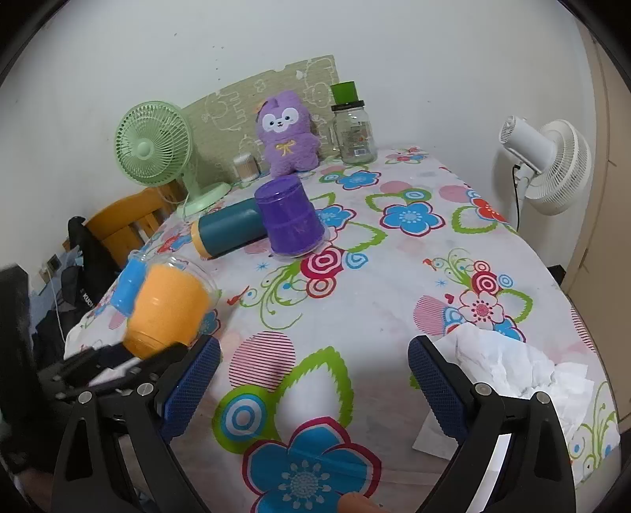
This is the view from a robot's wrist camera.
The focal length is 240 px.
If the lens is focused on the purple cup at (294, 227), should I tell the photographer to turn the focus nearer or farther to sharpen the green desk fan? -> farther
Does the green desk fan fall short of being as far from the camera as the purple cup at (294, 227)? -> no
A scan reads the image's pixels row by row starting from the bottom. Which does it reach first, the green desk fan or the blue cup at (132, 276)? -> the blue cup
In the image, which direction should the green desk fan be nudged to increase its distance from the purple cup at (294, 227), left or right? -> left
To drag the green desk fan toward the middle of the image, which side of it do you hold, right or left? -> right
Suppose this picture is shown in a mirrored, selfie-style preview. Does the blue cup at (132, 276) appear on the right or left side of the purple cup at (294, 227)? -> right
